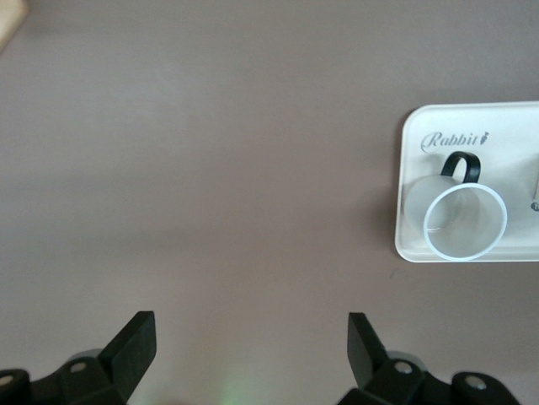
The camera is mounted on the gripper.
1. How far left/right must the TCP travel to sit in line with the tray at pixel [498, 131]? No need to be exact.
right 312 mm
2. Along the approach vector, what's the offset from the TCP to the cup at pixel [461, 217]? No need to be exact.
295 mm
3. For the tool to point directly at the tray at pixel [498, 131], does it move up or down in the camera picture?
up
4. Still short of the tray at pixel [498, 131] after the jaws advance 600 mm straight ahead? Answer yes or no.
no
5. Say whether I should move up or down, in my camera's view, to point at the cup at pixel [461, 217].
up
